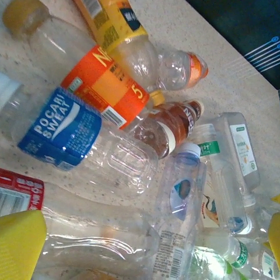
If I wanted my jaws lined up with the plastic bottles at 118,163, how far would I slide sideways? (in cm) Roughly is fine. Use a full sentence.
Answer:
Compared with the fingertips, the plastic bottles at 118,163 sits off to the side by 3 centimetres to the left.
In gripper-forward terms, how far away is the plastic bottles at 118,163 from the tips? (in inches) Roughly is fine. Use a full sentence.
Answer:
The approach depth from the fingertips to the plastic bottles at 118,163 is about 4 inches.
